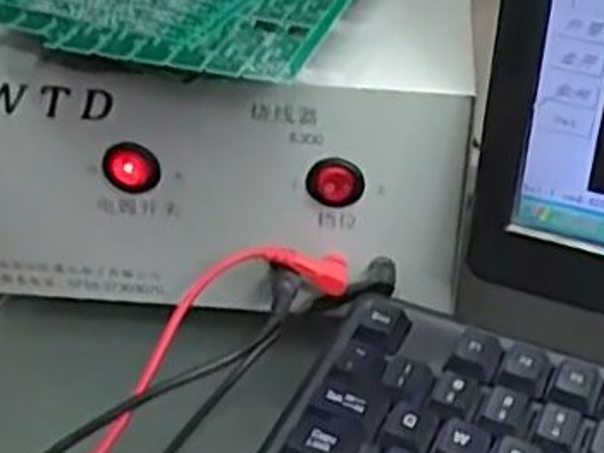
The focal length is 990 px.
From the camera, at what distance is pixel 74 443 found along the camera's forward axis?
14.19 inches

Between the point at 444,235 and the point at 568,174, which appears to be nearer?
the point at 568,174

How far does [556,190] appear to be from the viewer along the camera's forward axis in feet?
1.13

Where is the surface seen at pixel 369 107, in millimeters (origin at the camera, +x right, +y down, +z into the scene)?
(25, -44, 365)

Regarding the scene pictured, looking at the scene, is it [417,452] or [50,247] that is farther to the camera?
[50,247]

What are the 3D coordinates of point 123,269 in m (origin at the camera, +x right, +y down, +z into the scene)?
(-0.075, 0.018, 0.425)

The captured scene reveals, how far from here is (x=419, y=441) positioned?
335 millimetres

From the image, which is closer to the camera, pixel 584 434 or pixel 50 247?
pixel 584 434

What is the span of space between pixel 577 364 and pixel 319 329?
99 mm

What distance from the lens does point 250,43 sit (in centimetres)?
34.5

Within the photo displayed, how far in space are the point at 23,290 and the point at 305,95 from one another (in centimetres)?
16.3

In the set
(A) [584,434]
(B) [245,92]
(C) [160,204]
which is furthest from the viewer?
(C) [160,204]

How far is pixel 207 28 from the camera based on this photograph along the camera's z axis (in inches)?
13.76

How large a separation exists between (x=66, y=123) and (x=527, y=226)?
17.7 centimetres

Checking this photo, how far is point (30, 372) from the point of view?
1.463ft

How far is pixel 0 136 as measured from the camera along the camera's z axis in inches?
15.42

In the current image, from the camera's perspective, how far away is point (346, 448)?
13.17 inches

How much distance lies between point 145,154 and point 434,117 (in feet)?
0.37

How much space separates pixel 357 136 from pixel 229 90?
50 millimetres

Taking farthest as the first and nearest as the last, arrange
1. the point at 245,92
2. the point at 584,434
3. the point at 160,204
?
the point at 160,204 → the point at 245,92 → the point at 584,434

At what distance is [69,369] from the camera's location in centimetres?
45.3

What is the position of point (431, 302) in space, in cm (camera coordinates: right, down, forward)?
(5.4, 3.2, 41.4)

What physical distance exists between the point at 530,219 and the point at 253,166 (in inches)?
4.25
